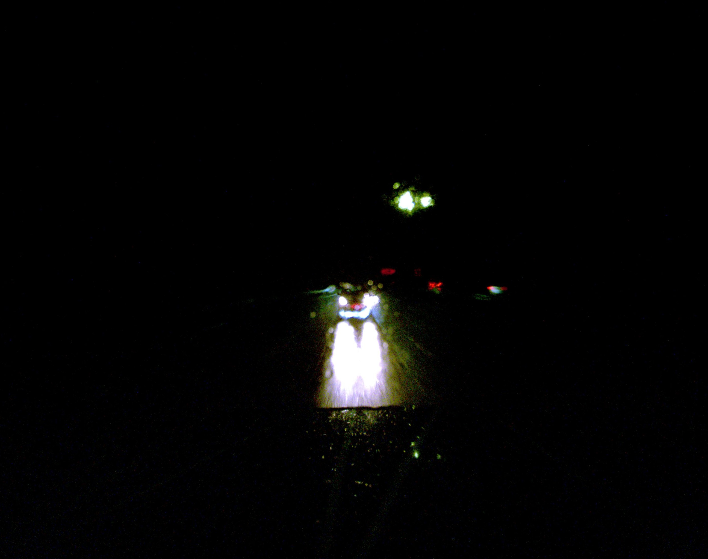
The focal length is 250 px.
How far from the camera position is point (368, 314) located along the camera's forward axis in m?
12.0

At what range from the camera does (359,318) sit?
1103 centimetres

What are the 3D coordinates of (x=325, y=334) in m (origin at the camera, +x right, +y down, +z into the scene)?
(-0.95, 1.68, 8.03)

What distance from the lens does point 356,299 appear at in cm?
1178

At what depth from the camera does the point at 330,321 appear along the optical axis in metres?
10.8

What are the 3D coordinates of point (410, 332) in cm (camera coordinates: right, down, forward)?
(177, 161, 804)

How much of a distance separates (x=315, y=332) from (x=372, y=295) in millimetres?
4673

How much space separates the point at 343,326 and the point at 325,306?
604 centimetres

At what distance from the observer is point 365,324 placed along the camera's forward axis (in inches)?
382

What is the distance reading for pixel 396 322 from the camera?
9865 millimetres

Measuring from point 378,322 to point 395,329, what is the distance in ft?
5.00

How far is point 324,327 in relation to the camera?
9.37m

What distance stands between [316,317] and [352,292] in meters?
2.10

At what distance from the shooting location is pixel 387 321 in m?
10.1

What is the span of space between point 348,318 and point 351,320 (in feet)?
0.62

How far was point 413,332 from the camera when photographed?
8.00 metres

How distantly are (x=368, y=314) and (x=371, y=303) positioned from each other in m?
0.51

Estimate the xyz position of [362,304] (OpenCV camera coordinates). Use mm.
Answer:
(320, 1036, 11637)
